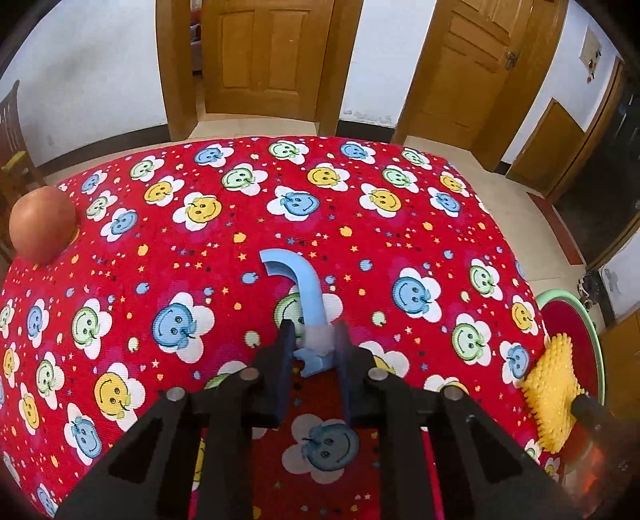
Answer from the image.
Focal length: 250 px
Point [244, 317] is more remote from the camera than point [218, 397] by 6 cm.
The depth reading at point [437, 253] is 17 cm.
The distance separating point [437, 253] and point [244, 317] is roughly 14 cm.
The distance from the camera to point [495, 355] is 13 cm.
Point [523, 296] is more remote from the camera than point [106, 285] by 4 cm.
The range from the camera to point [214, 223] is 16 cm.
